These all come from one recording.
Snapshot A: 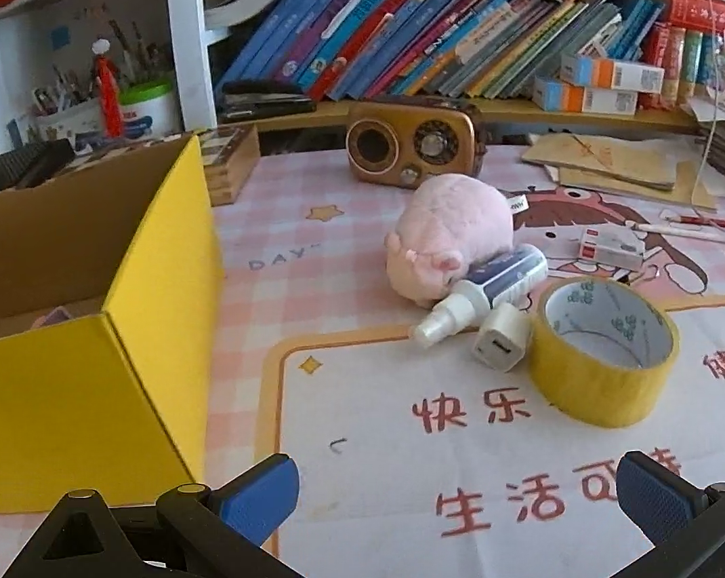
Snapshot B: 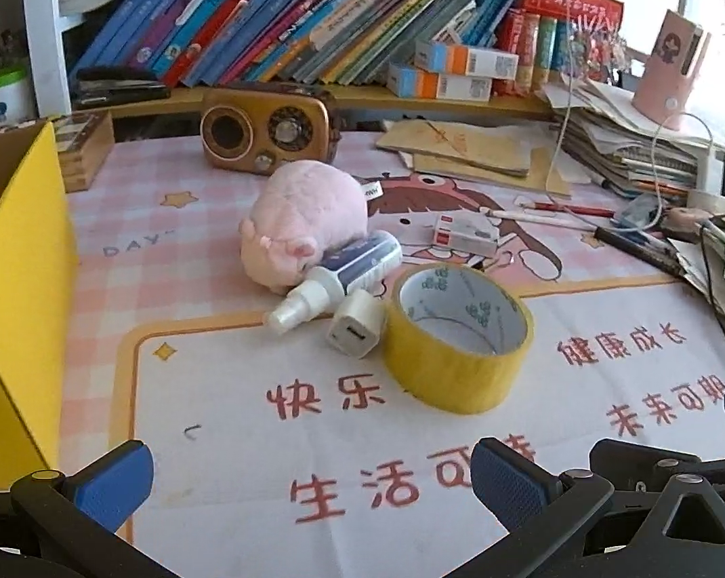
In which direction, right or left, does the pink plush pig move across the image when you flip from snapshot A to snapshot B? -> left
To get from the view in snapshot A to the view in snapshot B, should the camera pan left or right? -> right
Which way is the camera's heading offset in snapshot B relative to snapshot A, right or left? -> right
